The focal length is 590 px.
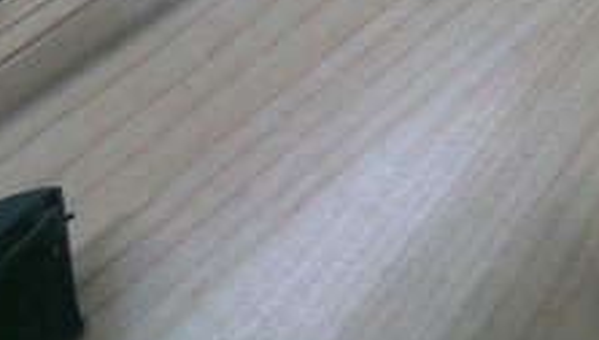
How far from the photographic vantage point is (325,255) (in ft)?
0.332

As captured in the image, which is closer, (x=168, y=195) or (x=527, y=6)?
(x=168, y=195)

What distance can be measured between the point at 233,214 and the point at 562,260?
5.8cm

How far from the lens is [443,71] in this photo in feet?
0.394

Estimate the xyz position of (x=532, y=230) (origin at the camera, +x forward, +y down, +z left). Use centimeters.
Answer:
(10.5, 1.1, -4.1)

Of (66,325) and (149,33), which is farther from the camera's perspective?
(149,33)

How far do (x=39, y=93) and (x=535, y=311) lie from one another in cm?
10.1

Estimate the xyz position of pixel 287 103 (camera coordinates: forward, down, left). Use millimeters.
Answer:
(115, -13, 2)

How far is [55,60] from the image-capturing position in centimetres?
11.8

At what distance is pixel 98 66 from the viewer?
0.118m

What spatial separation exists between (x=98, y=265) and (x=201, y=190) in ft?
0.072

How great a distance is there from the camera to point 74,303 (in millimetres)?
89

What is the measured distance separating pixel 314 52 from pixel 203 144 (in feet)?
0.101

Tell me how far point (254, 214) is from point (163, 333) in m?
0.026

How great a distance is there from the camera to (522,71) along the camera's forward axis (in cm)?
12.1

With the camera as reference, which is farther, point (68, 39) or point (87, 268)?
point (68, 39)

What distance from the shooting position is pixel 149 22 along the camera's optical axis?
0.404ft

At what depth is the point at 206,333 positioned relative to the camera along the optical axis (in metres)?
0.095

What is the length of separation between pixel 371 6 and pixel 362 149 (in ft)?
0.117

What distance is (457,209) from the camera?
106 mm

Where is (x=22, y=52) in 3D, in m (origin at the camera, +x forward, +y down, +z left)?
(0.120, -0.024, 0.057)
